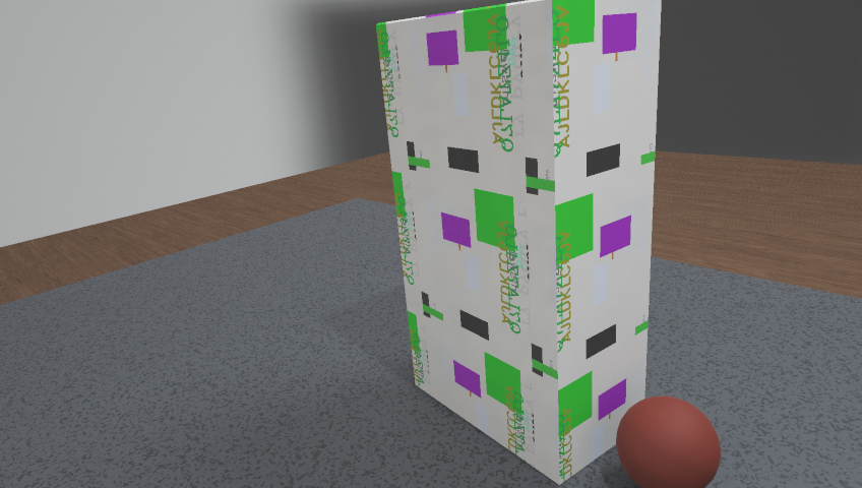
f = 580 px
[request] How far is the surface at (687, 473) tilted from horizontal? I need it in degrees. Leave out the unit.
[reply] 82
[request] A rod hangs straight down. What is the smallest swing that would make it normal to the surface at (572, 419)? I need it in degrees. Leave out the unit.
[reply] 90
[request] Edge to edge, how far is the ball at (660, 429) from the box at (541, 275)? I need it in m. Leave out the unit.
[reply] 0.009
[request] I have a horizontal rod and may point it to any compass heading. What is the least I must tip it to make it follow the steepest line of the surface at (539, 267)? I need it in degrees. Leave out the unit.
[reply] 90
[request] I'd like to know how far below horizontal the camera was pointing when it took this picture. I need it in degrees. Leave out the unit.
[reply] 19
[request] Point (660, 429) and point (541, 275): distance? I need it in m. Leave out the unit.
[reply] 0.076
